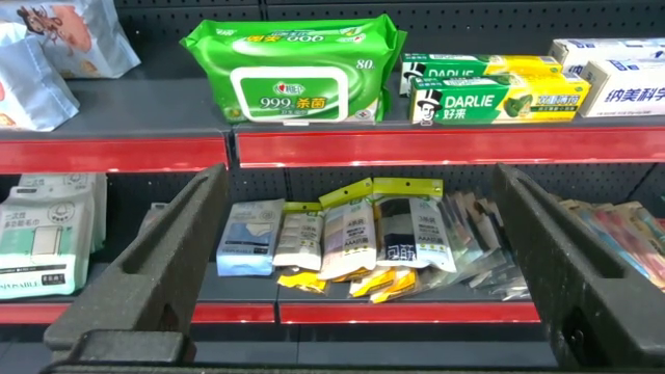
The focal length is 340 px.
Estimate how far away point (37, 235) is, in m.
0.718
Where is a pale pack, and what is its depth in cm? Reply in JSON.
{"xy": [627, 94], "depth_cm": 38.8}
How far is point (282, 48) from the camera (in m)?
0.312
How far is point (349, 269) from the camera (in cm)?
67.8
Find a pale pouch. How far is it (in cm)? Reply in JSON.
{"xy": [47, 212], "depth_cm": 73.4}
